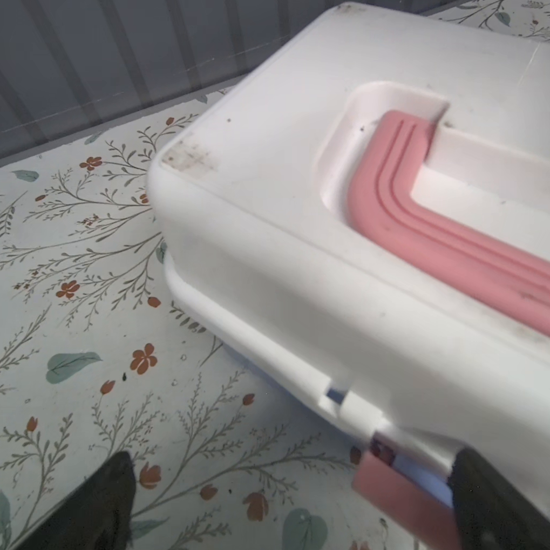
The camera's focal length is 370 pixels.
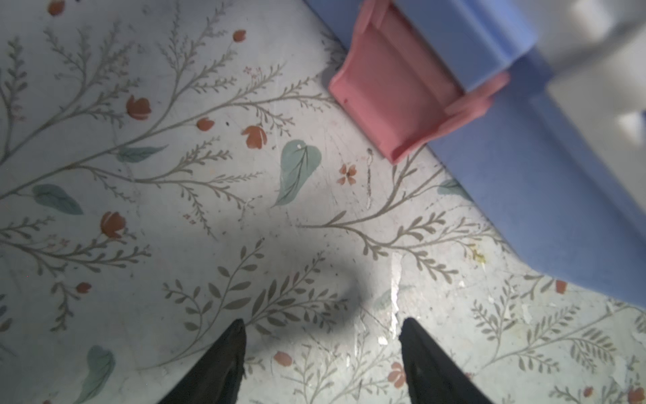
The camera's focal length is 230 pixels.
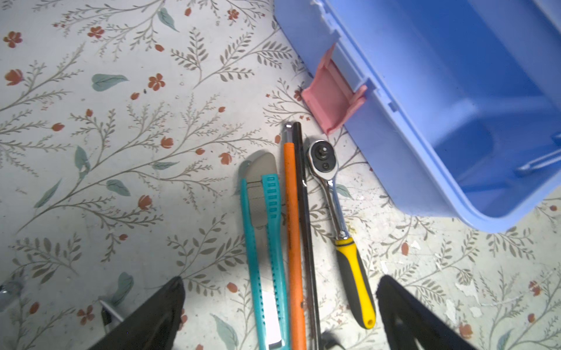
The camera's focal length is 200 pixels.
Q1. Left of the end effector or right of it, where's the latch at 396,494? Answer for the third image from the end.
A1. Right.

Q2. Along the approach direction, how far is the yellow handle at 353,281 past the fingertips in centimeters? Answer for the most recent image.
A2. 4.4 cm.

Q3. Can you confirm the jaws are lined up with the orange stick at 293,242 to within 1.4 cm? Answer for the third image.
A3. No.

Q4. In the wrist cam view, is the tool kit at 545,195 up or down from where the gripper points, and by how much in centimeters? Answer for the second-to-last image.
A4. 5.3 cm up.

